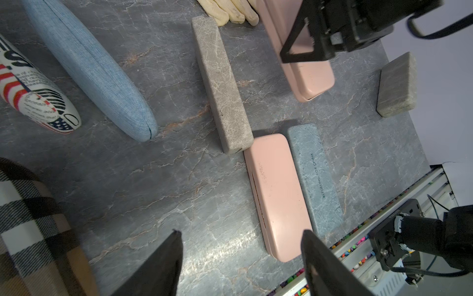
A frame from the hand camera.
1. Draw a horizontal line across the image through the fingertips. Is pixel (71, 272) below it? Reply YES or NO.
YES.
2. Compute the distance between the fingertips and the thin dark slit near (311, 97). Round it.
About 8 inches.
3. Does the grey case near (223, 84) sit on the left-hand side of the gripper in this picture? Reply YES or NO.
YES.
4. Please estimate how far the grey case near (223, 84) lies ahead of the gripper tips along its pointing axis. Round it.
About 6 inches.
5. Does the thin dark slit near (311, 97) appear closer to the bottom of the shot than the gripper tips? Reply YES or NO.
NO.
